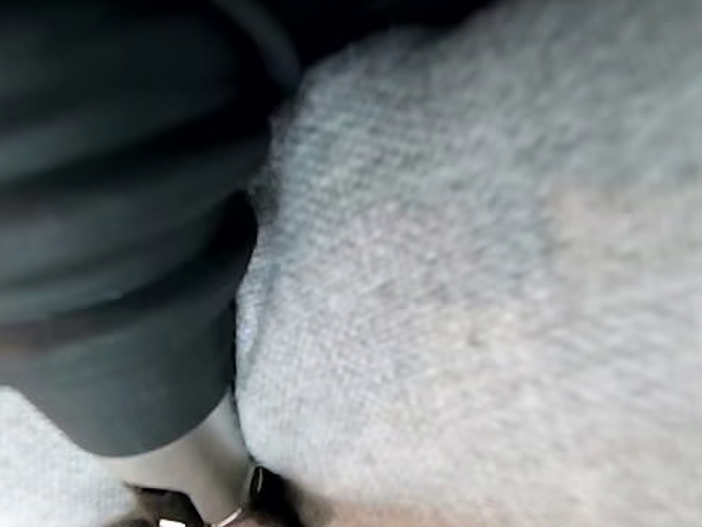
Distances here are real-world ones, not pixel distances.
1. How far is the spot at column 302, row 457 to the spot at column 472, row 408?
That's roughly 2.9 cm.
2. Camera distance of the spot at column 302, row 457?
Around 7.5 cm.
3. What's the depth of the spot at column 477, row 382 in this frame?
7.2 cm from the camera.
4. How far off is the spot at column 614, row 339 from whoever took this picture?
It's 4.4 cm away.
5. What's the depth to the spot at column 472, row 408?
7.3 cm or so.
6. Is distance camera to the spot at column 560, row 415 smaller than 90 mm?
Yes
